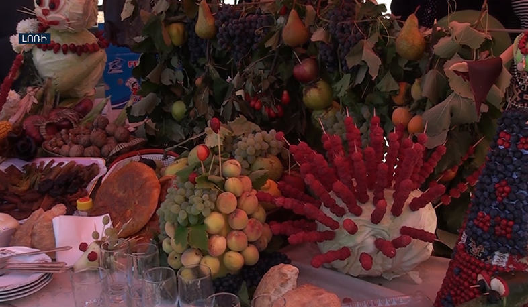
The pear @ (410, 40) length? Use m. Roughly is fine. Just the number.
0.1
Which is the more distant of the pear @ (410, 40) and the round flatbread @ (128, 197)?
round flatbread
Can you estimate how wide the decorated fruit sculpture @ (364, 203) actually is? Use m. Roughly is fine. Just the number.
0.4
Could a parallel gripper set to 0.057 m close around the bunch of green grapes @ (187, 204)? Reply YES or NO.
NO
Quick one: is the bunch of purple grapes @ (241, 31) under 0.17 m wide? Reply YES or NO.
YES
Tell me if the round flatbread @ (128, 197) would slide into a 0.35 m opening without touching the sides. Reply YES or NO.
YES
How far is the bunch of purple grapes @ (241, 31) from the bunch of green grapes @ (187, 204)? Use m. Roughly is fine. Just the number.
0.5
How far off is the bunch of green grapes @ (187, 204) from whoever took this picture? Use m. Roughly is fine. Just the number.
1.4
